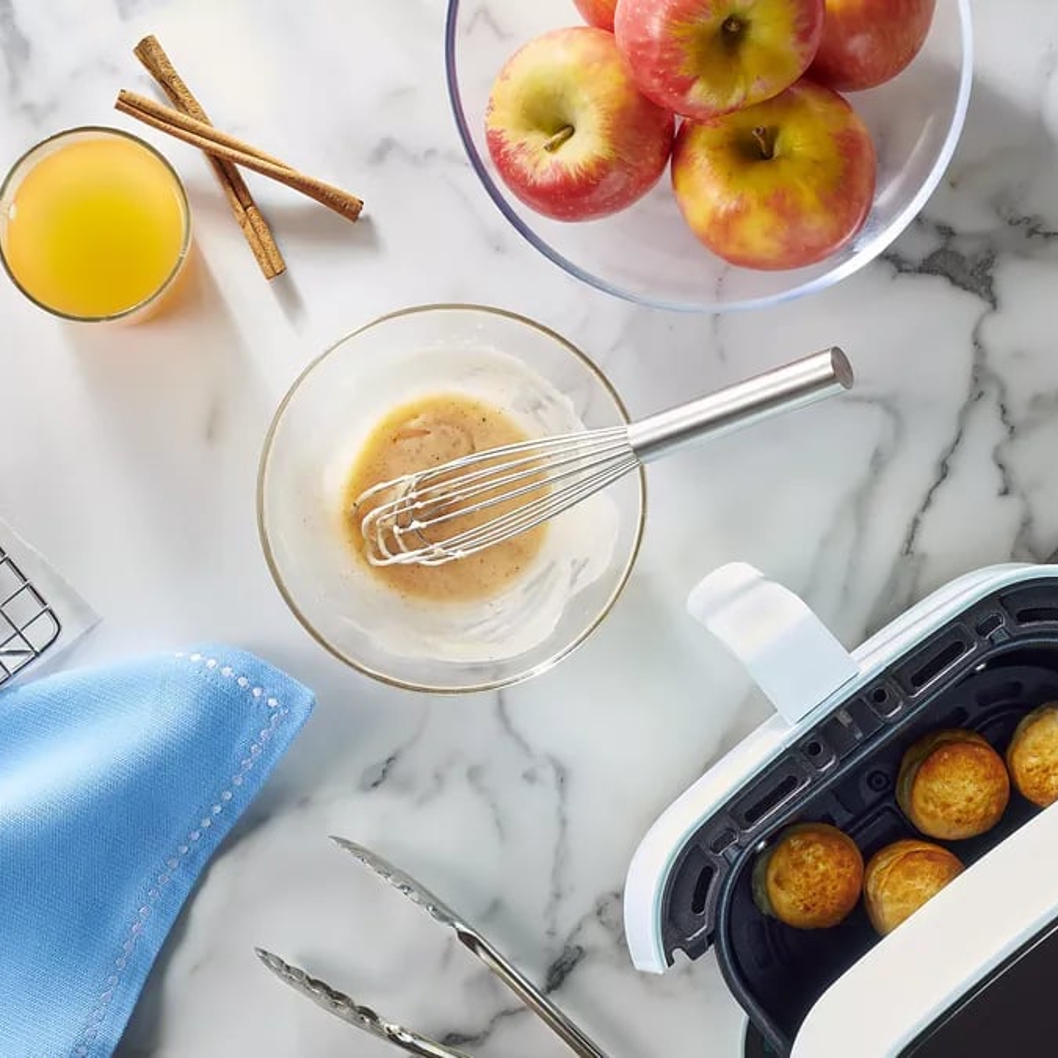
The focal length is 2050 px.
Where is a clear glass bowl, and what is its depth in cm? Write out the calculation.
Location: (336, 445)
Endpoints: (397, 312), (483, 690)
Span in the image = sqrt((483 - 397)^2 + (690 - 312)^2) = 388 px
Actual span: about 15.1 cm
Distance from the camera = focal length * actual span / span in the image = 2050 * 15.1 / 388 = 79.8 cm
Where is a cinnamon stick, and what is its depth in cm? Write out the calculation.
Location: (235, 151)
Endpoints: (118, 99), (359, 209)
Span in the image = sqrt((359 - 118)^2 + (209 - 99)^2) = 265 px
Actual span: about 10.3 cm
Distance from the camera = focal length * actual span / span in the image = 2050 * 10.3 / 265 = 79.7 cm
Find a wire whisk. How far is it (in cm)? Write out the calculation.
Location: (566, 467)
Endpoints: (362, 539), (848, 365)
Span in the image = sqrt((848 - 362)^2 + (539 - 365)^2) = 516 px
Actual span: about 19.6 cm
Distance from the camera = focal length * actual span / span in the image = 2050 * 19.6 / 516 = 77.9 cm
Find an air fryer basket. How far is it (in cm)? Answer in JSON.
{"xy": [876, 814], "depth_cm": 76.2}
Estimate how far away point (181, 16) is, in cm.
81.7
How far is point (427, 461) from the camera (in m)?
0.80
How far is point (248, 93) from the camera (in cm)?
81.7
